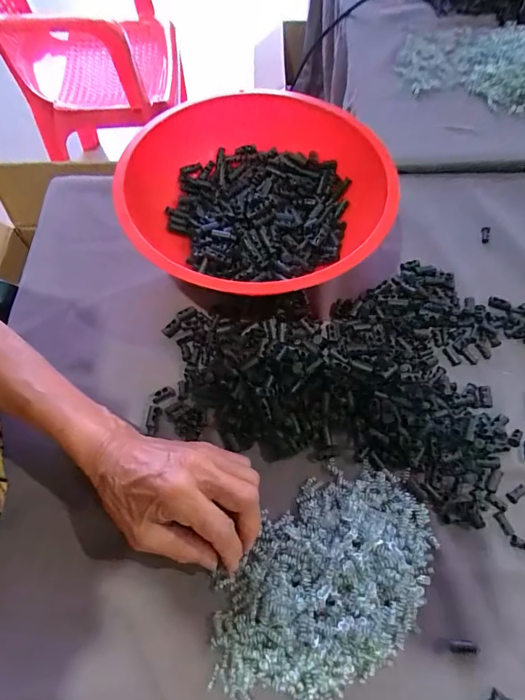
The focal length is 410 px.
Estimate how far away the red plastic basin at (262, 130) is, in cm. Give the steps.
Edge pixels: (112, 193), (401, 195)
Physical span ≈ 28.4 cm
Span in pixels = √((401 − 112)² + (195 − 193)²) = 289 px
Distance = focal length × physical span / span in pixels = 410 × 28.4 / 289 = 40.3 cm
